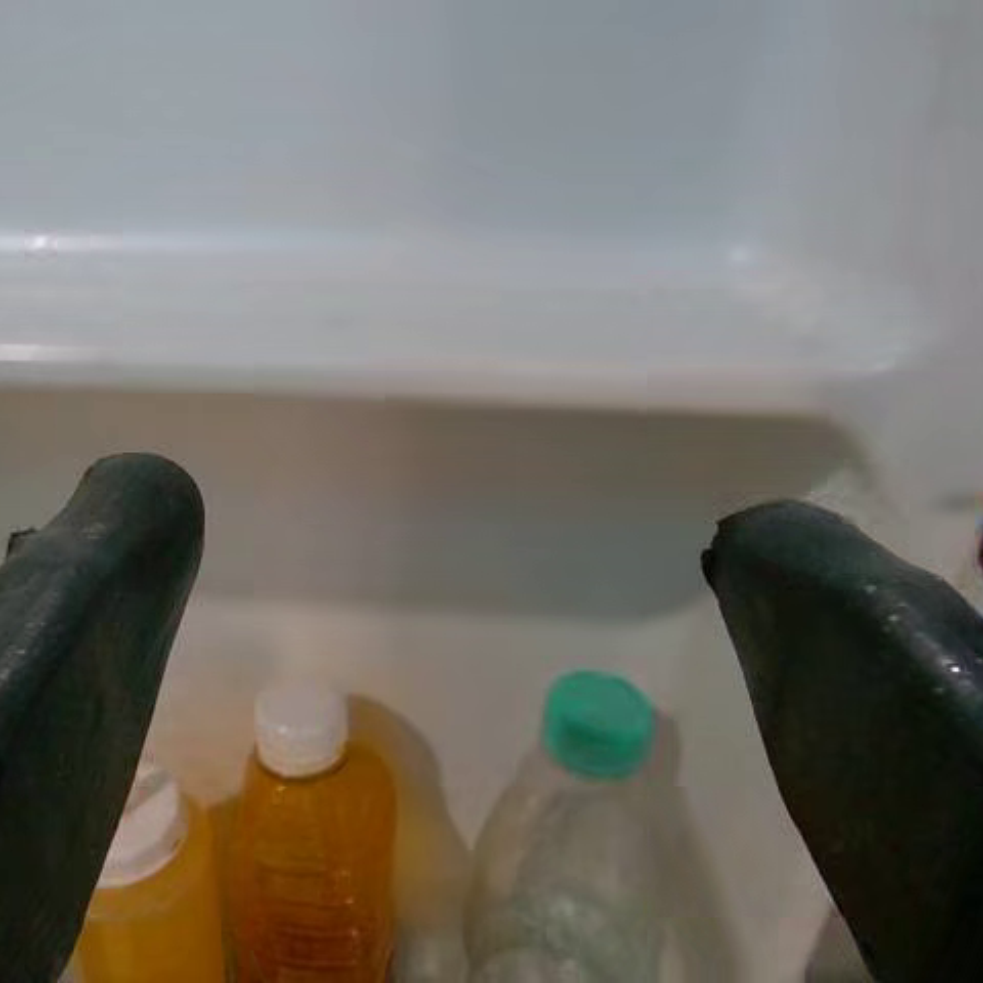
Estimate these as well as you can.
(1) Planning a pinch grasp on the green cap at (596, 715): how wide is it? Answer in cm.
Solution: 2.9 cm
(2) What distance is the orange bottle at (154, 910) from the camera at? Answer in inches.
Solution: 10.4 in
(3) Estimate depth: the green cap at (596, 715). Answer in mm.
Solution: 212 mm
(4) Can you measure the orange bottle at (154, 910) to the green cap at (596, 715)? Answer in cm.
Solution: 16.0 cm
